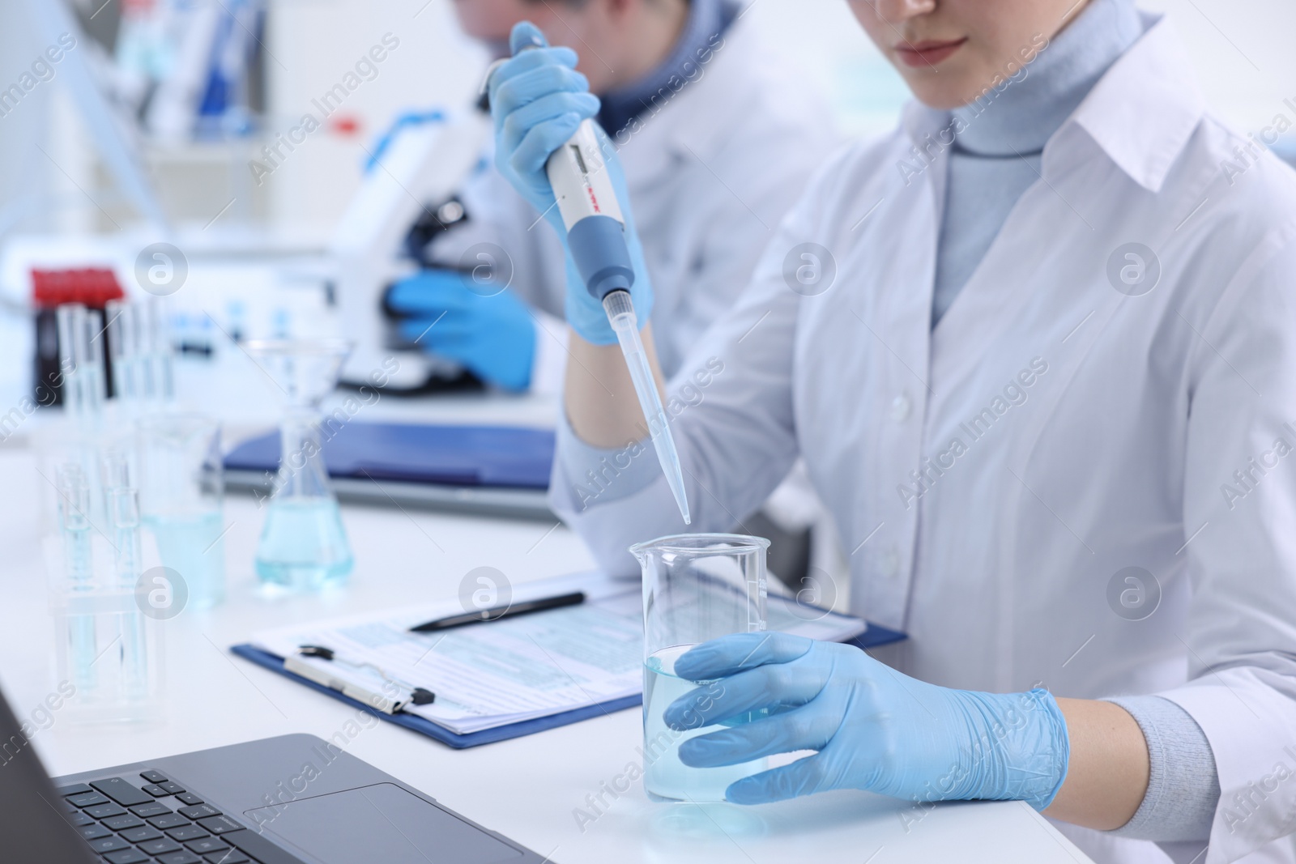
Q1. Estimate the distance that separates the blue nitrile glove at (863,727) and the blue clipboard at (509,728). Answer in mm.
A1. 178

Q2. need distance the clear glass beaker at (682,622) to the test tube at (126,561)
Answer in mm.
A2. 282

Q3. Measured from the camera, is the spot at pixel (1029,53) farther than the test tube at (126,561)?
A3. yes

